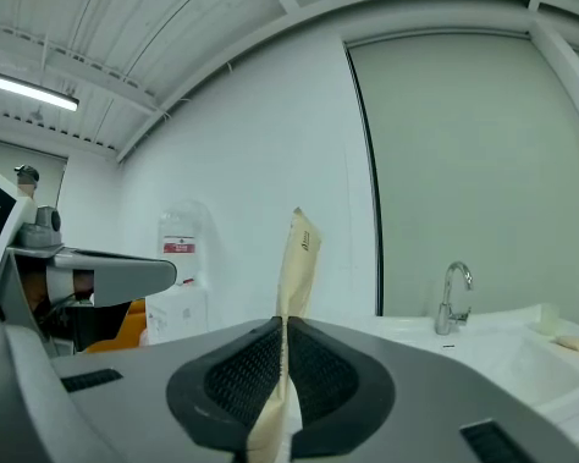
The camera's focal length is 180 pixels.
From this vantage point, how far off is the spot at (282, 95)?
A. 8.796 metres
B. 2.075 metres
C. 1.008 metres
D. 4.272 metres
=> C. 1.008 metres
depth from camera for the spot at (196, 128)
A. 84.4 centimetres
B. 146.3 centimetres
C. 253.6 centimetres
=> B. 146.3 centimetres
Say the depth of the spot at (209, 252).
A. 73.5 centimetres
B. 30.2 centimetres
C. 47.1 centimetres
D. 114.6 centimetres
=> D. 114.6 centimetres
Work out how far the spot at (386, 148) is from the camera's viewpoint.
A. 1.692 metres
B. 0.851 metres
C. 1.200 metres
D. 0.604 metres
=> B. 0.851 metres
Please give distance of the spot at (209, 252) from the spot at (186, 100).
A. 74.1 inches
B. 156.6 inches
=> A. 74.1 inches
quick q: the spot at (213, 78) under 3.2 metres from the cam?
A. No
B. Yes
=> B. Yes
